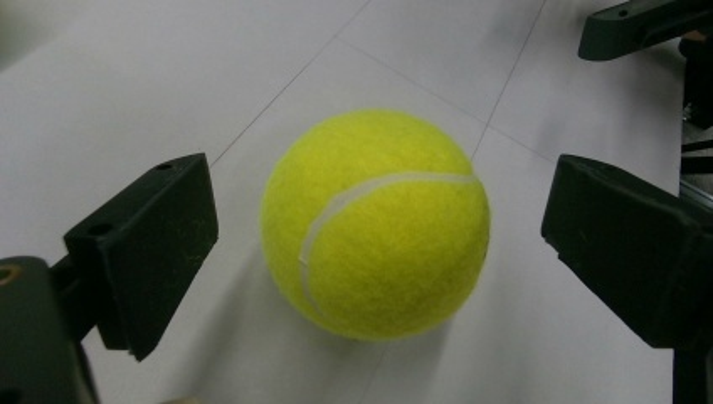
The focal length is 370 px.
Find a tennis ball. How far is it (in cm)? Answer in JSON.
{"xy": [375, 221], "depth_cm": 8.0}
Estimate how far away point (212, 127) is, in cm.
15.1
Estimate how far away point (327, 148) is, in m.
0.089
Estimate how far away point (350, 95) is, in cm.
17.6
